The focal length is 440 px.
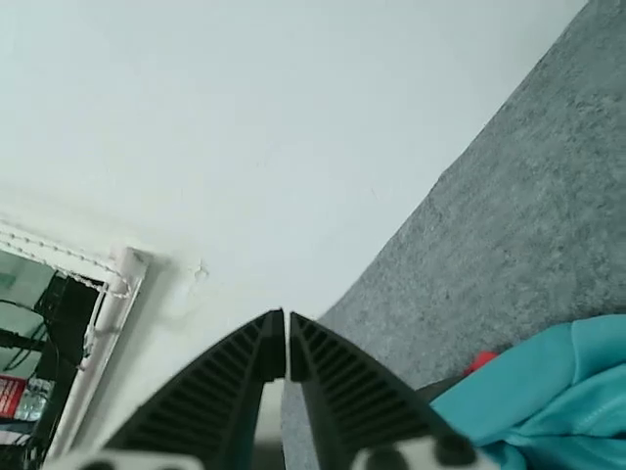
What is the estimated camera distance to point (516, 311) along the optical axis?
0.30 metres

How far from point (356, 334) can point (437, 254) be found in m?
0.12

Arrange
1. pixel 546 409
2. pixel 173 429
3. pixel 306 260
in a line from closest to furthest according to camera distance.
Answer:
pixel 173 429 → pixel 546 409 → pixel 306 260

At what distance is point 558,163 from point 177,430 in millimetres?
308

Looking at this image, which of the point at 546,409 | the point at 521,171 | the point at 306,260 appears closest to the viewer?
the point at 546,409

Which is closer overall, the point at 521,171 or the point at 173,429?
the point at 173,429

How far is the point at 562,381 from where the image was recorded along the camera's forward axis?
23.9cm

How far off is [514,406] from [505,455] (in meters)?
0.03

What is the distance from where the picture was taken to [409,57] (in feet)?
1.35

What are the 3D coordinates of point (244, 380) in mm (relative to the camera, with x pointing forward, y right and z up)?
(99, -14, -33)

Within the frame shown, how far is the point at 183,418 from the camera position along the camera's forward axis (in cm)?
8.7

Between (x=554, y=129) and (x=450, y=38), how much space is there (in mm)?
142

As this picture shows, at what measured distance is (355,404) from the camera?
9.1 centimetres

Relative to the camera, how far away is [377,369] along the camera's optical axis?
0.10 metres

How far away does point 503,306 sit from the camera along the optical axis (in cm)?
31.3

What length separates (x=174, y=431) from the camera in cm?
8.4

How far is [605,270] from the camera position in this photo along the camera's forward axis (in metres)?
0.27

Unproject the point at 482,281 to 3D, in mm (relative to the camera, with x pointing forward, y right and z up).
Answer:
(335, 133, -38)

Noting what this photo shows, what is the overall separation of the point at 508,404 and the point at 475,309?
0.09m

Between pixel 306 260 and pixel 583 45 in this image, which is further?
pixel 306 260

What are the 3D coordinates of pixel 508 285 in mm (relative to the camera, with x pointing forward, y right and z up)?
(317, 143, -39)

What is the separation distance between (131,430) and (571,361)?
24.0cm
